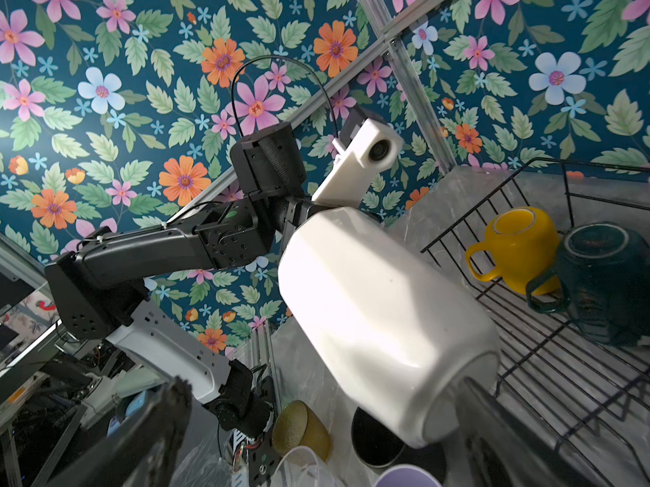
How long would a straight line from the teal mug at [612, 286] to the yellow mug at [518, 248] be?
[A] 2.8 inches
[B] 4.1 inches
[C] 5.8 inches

[B]

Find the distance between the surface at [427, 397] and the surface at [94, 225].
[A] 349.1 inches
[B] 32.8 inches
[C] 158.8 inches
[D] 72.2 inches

[B]

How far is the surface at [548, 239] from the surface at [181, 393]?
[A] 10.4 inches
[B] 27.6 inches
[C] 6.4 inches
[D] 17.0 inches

[D]

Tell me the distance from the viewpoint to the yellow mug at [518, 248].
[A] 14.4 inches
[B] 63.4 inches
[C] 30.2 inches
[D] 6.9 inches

[A]

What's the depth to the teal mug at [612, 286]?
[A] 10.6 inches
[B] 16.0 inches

[A]

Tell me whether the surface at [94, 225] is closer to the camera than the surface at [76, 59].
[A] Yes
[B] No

[B]

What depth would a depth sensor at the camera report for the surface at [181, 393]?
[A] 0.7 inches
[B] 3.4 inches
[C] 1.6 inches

[B]

